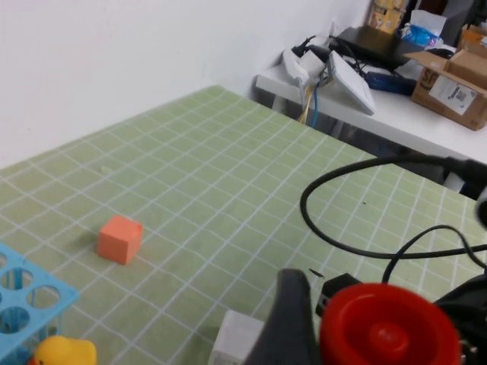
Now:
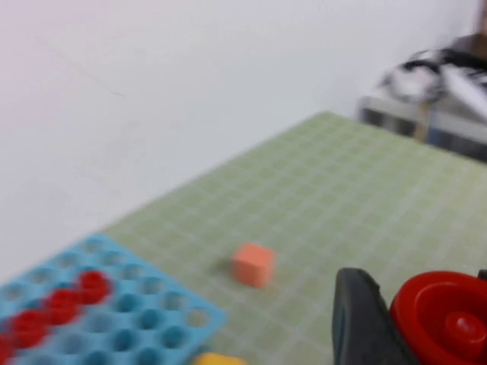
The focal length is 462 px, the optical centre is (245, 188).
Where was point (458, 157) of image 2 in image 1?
[338, 140]
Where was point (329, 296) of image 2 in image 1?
[201, 272]
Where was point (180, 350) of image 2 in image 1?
[17, 334]
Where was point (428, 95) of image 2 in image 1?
[314, 80]
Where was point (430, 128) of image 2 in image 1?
[314, 111]
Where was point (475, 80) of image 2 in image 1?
[358, 69]
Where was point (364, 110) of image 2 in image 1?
[256, 89]
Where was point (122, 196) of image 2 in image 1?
out of view
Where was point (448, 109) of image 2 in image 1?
[332, 94]
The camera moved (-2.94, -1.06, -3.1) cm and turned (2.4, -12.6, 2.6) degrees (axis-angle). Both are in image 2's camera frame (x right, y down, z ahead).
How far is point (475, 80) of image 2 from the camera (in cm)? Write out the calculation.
In image 1: (358, 69)
Lens distortion: small
Without the rotation = (358, 69) rotated by (-2.4, 12.6, -2.6) degrees = (466, 73)
Shift in x = 466 - 475 = -9 px, too small to triangulate
Depth by eye ≈ 113.3 cm
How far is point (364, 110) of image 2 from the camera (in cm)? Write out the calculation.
In image 1: (256, 89)
Lens distortion: small
Without the rotation = (256, 89) rotated by (-2.4, 12.6, -2.6) degrees = (355, 104)
Shift in x = 355 - 364 = -9 px, too small to triangulate
Depth by eye ≈ 113.3 cm
